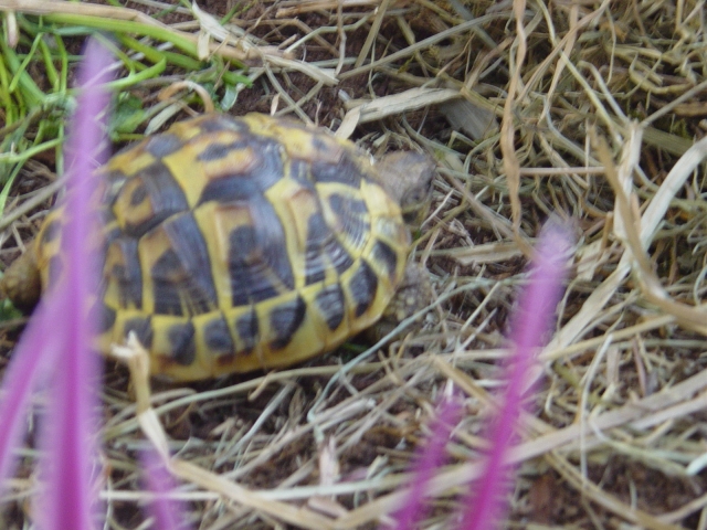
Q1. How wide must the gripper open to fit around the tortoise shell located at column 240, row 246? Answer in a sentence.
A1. The real width of the tortoise shell located at column 240, row 246 is roughly 8.6cm.

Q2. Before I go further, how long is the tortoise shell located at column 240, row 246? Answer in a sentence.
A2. The real-world length of the tortoise shell located at column 240, row 246 comes to approximately 12.5cm.

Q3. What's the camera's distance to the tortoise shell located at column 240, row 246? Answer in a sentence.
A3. The camera sees the tortoise shell located at column 240, row 246 at a depth of 32.0cm.

